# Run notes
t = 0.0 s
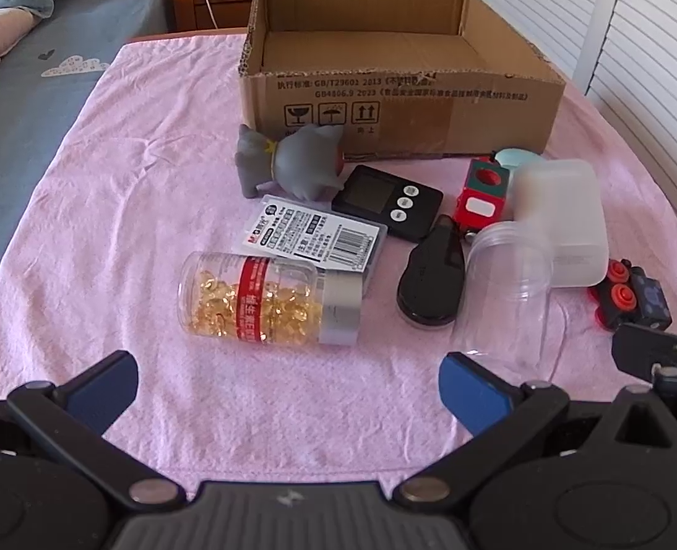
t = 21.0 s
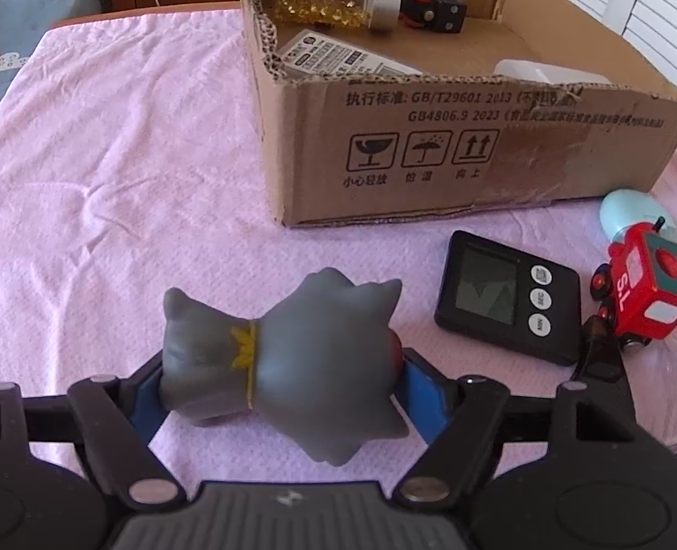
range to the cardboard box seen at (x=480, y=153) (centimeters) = 19
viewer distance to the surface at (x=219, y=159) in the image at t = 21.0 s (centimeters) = 23
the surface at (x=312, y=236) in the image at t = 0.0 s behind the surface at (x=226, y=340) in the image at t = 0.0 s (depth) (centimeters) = 4
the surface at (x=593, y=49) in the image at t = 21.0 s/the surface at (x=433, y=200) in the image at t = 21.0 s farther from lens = surface at (x=593, y=49) in the image at t = 21.0 s
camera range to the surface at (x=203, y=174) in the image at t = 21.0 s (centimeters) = 22
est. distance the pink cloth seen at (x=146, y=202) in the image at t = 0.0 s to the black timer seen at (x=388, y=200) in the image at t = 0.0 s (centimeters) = 18
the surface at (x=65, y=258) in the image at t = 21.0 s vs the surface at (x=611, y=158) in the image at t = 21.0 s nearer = surface at (x=65, y=258) in the image at t = 21.0 s
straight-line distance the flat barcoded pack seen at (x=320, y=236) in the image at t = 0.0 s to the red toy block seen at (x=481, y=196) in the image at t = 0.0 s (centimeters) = 10
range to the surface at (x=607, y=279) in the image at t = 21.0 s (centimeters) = 20
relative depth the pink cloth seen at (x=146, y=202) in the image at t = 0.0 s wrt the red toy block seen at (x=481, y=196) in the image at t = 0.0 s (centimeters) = 4
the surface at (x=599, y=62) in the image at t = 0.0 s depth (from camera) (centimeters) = 64
